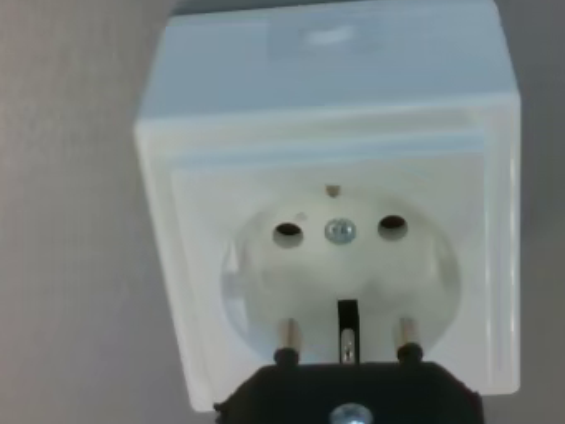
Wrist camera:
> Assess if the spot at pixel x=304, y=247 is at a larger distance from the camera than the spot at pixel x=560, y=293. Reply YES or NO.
NO.
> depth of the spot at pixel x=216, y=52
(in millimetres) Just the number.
178
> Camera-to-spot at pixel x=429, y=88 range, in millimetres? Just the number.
156
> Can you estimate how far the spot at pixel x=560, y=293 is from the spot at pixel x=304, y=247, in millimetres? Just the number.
73
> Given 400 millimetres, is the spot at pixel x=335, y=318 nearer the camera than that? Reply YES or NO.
YES.
